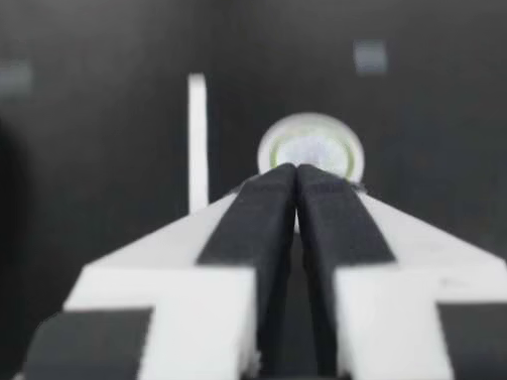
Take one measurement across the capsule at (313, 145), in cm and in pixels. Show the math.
True size ~ 5.5 cm
Opposite edges: (261, 140), (363, 151)
Size in the image = sqrt((363 - 261)**2 + (151 - 140)**2) = 103 px
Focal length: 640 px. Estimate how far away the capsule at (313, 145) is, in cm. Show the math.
Distance from the camera = focal length * true size / size in the image = 640 * 5.5 / 103 = 34.2 cm
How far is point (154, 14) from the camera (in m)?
0.41
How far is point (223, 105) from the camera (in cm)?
36.7
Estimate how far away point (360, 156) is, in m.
0.35
